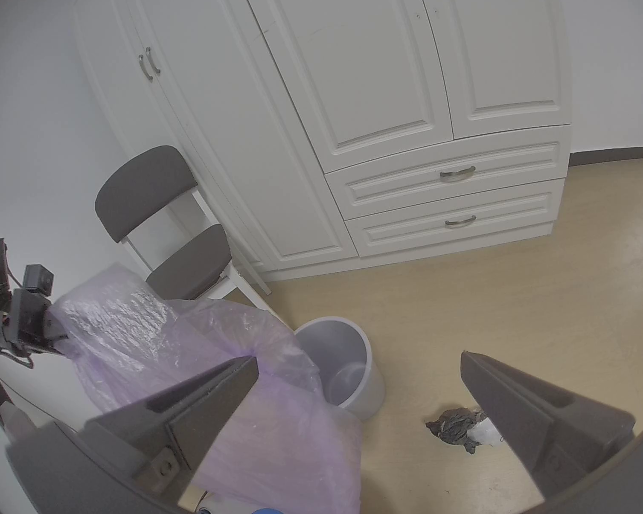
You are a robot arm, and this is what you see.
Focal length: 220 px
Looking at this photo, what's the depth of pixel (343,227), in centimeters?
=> About 79.4 centimeters from the camera.
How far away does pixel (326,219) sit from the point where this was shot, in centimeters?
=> Approximately 78.7 centimeters.
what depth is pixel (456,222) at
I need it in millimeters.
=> Roughly 669 millimeters from the viewpoint.
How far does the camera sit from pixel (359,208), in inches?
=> I'd say 28.5 inches.
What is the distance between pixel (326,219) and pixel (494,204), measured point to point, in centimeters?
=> About 58.4 centimeters apart.
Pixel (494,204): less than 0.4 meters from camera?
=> no
